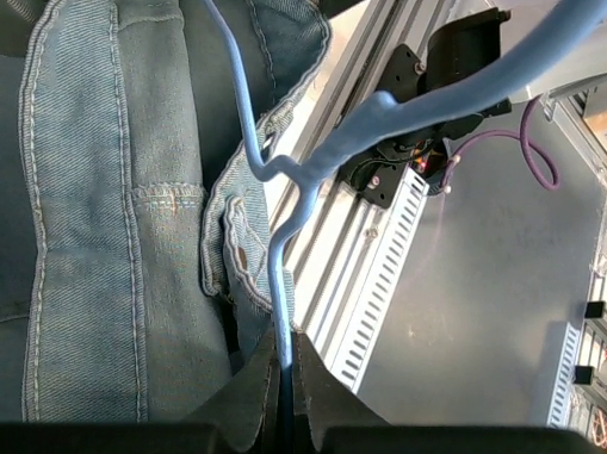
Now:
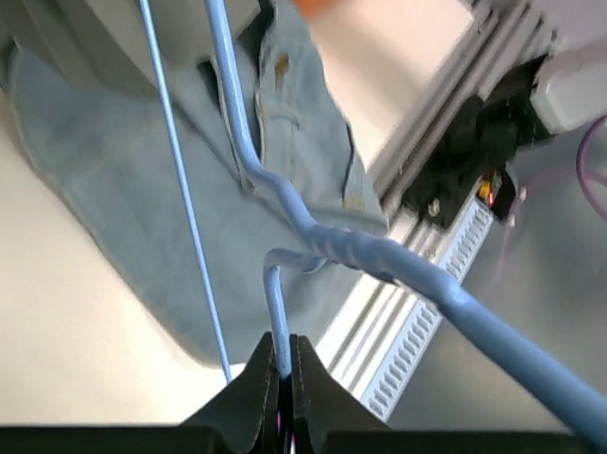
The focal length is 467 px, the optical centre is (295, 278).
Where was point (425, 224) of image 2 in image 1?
[364, 202]
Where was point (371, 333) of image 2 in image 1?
[317, 331]
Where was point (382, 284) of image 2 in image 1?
[324, 272]
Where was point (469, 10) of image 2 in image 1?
out of view
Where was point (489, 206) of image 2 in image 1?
[425, 172]
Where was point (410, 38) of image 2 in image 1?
out of view
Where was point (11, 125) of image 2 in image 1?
out of view
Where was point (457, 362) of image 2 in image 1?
[405, 347]
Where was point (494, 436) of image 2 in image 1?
on the gripper
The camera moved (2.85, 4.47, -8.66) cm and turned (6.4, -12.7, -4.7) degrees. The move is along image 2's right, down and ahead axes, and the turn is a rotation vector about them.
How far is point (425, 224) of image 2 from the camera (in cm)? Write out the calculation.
Same point in image 1: (364, 202)
Lens distortion: small
Corrected for the turn = (364, 202) rotated by (-6.4, 12.7, 4.7) degrees = (478, 263)
Shift in x = 478 - 425 = 53 px
Pixels from centre = 478 - 295 = 183 px
Depth = (focal length · move right - pixels from centre · move ahead) / shift = (467 · 2.85 - 183 · (-8.66)) / 53 = (1330.95 - (-1584.78)) / 53 = 2915.73 / 53 = 55.0 cm
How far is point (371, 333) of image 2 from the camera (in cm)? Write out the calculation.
Same point in image 1: (317, 331)
Lens distortion: small
Corrected for the turn = (317, 331) rotated by (-6.4, 12.7, 4.7) degrees = (418, 394)
Shift in y = 394 - 333 = 61 px
Pixels from centre = 394 - 278 = 116 px
Depth = (focal length · move down - pixels from centre · move ahead) / shift = (467 · 4.47 - 116 · (-8.66)) / 61 = (2087.49 - (-1004.56)) / 61 = 3092.05 / 61 = 50.7 cm
